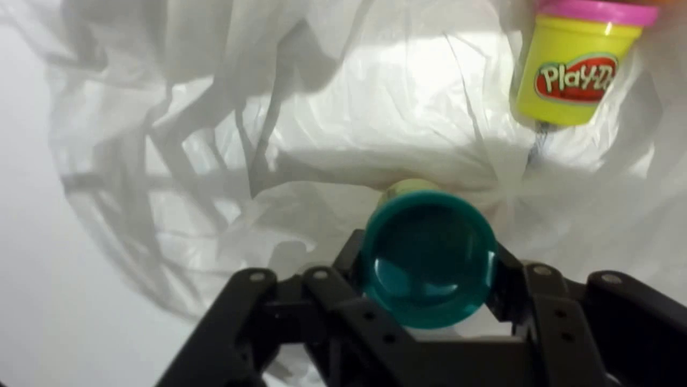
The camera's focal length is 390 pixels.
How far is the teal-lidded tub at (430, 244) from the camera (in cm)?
13.8
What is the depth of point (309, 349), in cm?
12.0
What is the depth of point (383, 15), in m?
0.220
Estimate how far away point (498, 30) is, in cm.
21.3
